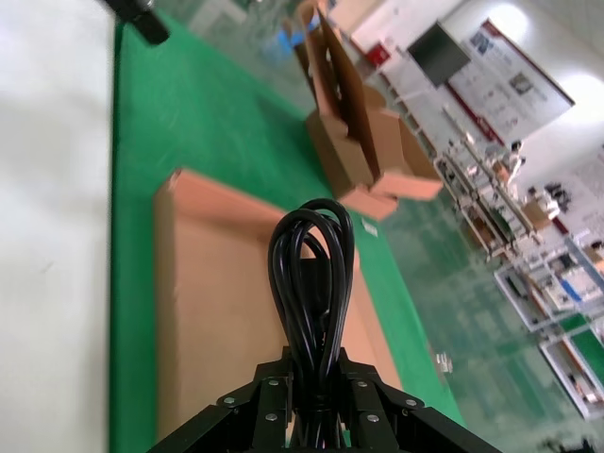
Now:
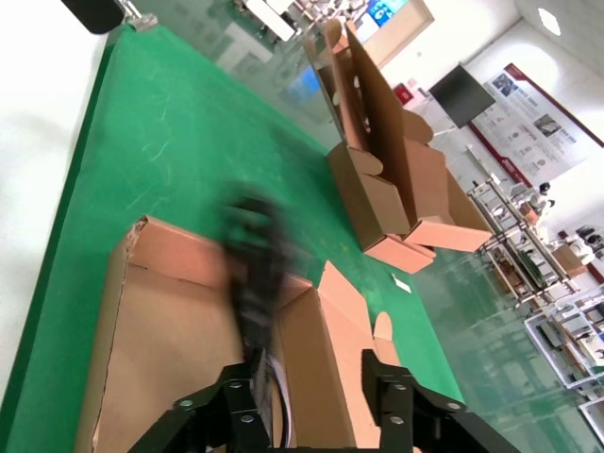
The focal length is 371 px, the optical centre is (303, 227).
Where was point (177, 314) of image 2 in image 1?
[202, 238]
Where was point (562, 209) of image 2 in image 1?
[533, 167]
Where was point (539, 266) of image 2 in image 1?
[509, 222]
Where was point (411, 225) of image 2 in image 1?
[375, 176]
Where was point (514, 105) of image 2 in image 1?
[490, 63]
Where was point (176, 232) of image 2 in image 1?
[200, 179]
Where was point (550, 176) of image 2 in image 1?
[522, 134]
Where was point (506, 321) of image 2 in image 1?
[478, 274]
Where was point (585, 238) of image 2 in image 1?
[552, 193]
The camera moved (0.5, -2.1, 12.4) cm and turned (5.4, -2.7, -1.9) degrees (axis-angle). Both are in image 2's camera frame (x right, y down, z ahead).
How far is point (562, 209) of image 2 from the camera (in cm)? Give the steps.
Same point in image 1: (533, 167)
Lens distortion: small
Corrected for the turn = (533, 167) rotated by (-5.4, 2.7, 1.9) degrees = (557, 209)
Shift in x = 557 - 562 = -5 px, too small to triangulate
Depth ≈ 446.8 cm
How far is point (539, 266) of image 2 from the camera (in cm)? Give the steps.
Same point in image 1: (509, 222)
Lens distortion: small
Corrected for the turn = (509, 222) rotated by (-5.4, 2.7, 1.9) degrees = (533, 265)
Shift in x = 533 - 539 = -6 px, too small to triangulate
Depth ≈ 405.5 cm
